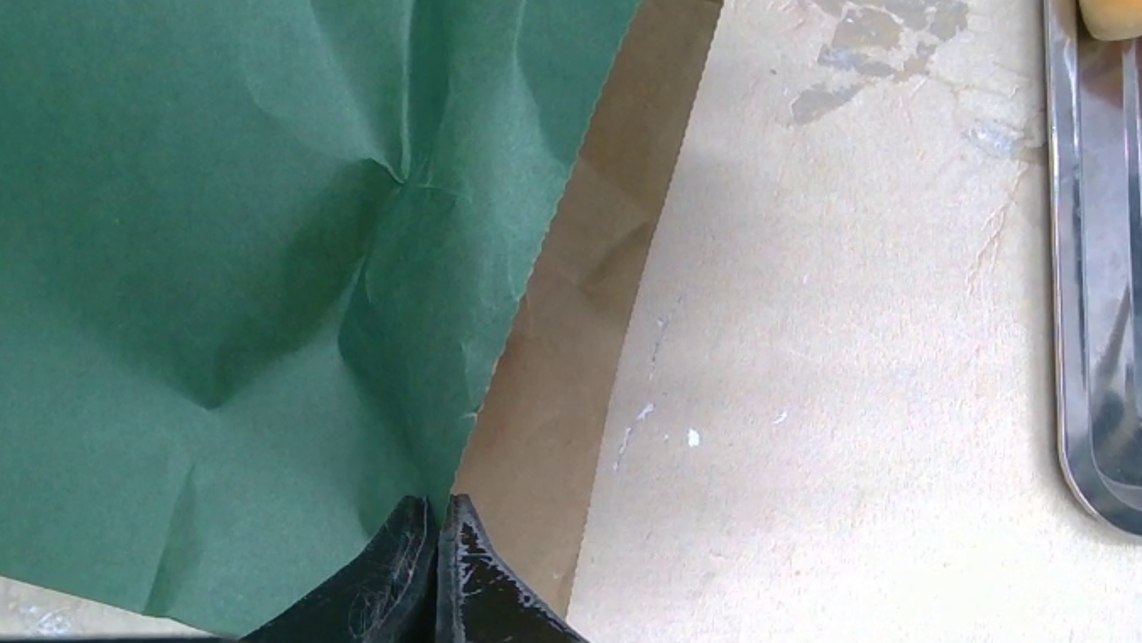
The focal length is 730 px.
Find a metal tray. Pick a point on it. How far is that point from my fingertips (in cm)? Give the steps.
Where the fingertips would meet: at (440, 506), depth: about 14.8 cm
Metal tray: at (1112, 80), depth: about 30.6 cm
Forward = object depth - fingertip depth = 30.6 - 14.8 = 15.8 cm
Right of the fingertips: about 27.7 cm
Down from the fingertips: about -15.5 cm
Distance = sqrt(forward^2 + right^2 + down^2) = sqrt(15.8^2 + 27.7^2 + (-15.5)^2) = 35.5 cm
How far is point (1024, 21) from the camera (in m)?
0.31
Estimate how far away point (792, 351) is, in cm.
29.7
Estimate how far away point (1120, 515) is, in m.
0.29
